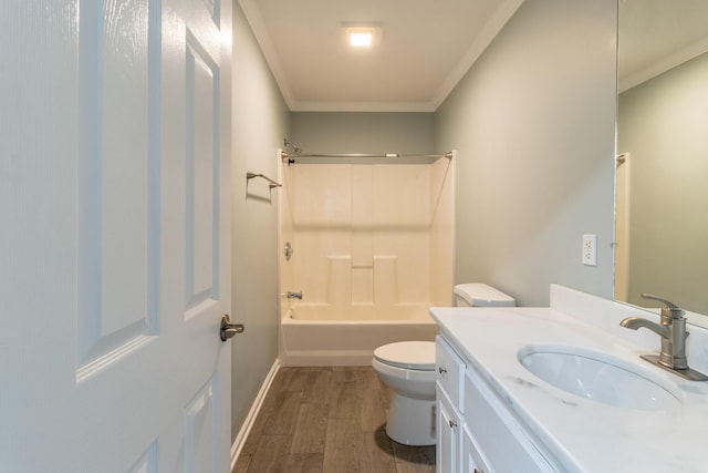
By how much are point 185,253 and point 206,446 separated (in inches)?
19.5

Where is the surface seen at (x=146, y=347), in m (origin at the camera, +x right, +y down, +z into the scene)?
(-0.36, 0.19, 0.60)

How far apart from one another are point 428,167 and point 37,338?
11.6 ft

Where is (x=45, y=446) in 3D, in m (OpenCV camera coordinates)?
(-0.36, 0.24, 0.40)

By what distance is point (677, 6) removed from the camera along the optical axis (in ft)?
3.29

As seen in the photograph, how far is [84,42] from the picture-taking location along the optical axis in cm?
46

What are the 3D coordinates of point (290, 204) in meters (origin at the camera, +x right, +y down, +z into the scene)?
(-0.63, -0.32, 3.42)

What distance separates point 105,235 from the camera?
0.50 metres

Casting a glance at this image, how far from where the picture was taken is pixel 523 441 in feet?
2.25

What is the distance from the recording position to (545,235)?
5.15 feet

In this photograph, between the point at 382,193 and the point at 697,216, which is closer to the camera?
the point at 697,216

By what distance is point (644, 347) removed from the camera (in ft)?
3.34

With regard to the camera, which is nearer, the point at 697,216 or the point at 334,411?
the point at 697,216

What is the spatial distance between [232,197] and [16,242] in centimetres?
144

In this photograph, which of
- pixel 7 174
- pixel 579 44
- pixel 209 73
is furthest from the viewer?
pixel 579 44

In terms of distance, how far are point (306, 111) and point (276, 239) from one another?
57.2 inches

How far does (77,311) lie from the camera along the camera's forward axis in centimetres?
46

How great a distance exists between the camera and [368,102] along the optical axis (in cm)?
344

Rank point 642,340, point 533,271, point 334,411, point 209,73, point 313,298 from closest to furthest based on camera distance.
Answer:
point 209,73 → point 642,340 → point 533,271 → point 334,411 → point 313,298

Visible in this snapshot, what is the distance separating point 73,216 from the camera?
446 millimetres

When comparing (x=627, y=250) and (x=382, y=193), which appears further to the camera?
(x=382, y=193)

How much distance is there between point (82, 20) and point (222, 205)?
548 mm

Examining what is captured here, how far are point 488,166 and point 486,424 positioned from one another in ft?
5.68
